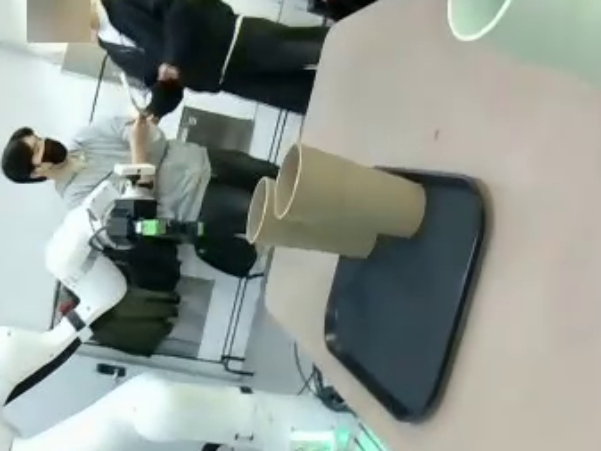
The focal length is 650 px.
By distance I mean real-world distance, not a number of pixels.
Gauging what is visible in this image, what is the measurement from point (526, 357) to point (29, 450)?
865 millimetres

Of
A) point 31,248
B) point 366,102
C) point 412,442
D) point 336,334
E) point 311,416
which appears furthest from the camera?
point 31,248

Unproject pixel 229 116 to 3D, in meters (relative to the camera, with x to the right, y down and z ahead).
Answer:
(-0.508, -0.797, 4.658)

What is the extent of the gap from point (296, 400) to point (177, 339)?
370.7cm

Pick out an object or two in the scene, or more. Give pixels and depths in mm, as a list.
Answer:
- cup (557, 15): 350 mm
- tray (414, 318): 693 mm

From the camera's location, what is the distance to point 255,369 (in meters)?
4.452

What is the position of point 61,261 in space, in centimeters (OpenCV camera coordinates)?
(-44.7, 6.0, 116.0)

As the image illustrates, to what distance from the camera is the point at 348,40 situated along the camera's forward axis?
3.770 feet

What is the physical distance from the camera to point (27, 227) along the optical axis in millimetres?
4270

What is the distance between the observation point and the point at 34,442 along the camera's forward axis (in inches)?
39.79

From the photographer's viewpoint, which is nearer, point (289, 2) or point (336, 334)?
point (336, 334)

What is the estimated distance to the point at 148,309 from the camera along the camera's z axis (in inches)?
170.75

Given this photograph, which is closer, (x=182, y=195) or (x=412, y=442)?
(x=412, y=442)

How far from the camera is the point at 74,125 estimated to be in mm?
4272

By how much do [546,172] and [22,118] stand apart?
13.997 ft

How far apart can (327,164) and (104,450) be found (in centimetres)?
65.9

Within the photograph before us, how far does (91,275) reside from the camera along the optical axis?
1177 mm

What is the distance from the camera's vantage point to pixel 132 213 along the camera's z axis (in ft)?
3.612
